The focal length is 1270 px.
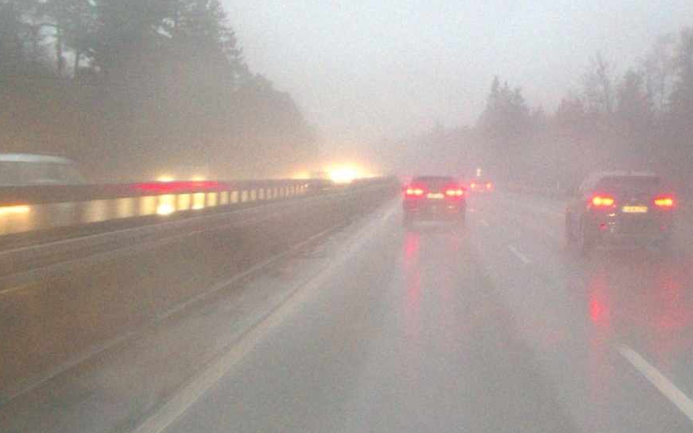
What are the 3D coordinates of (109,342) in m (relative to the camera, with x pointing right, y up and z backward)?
(-1.99, -1.01, -11.06)

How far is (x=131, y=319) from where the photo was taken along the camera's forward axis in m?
12.0

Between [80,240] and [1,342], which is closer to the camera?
[1,342]

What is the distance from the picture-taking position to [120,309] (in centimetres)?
1187

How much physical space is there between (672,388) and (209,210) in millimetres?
14139

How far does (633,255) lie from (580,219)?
120cm

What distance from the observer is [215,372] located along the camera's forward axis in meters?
9.94

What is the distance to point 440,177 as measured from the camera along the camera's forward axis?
36391 mm

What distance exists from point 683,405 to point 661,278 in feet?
51.2

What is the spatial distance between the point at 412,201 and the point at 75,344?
26.3 meters

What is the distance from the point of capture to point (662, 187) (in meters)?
24.0

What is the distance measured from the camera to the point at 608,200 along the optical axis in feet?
79.2

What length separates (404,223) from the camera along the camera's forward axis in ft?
120

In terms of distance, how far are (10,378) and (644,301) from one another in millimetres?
17319

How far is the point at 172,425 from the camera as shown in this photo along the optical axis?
26.4 ft

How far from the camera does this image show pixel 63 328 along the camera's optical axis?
1065cm

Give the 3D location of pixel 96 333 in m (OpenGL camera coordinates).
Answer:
(-2.07, -0.93, -10.93)

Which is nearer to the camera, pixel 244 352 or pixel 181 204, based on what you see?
pixel 244 352

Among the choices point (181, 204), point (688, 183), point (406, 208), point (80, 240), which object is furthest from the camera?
point (406, 208)

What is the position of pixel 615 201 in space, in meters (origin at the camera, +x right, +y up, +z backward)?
(5.14, 0.27, -24.04)

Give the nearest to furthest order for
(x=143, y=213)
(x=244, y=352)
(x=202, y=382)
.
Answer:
(x=202, y=382)
(x=244, y=352)
(x=143, y=213)

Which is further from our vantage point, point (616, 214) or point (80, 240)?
point (616, 214)

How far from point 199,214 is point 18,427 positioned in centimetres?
1358
